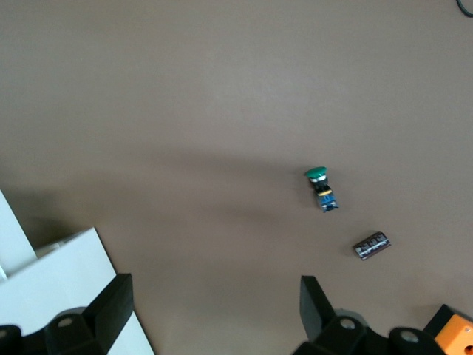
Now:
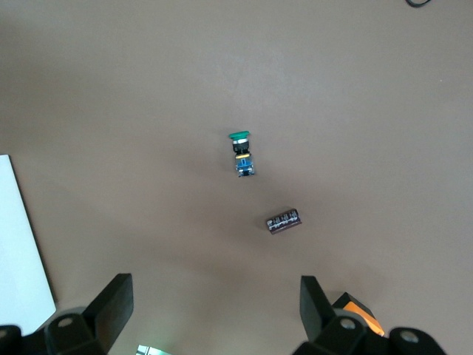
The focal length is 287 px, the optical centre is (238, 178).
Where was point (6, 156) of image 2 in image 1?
[92, 228]
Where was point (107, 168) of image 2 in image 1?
[189, 225]
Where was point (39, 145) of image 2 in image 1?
[121, 214]
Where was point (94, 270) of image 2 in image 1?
[189, 322]
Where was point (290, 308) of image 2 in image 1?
[390, 328]
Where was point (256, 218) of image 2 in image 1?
[342, 247]
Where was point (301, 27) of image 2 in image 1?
[360, 59]
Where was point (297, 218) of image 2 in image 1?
[386, 241]
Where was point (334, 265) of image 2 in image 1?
[428, 280]
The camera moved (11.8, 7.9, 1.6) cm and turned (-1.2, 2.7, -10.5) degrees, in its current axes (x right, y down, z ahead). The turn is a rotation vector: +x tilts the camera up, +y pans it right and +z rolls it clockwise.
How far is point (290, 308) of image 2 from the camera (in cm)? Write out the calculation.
Match in image 1: (390, 328)
Lens distortion: small
Without the rotation = (390, 328) rotated by (1.2, -2.7, 10.5) degrees = (344, 340)
Parallax in x = 344 - 290 = 54 px
Pixels from centre = 344 - 238 = 106 px
Depth = (focal length * move right - pixels from centre * move ahead) / parallax = (287 * 11.8 - 106 * 1.6) / 54 = (3386.6 - 169.6) / 54 = 3217 / 54 = 59.6 cm
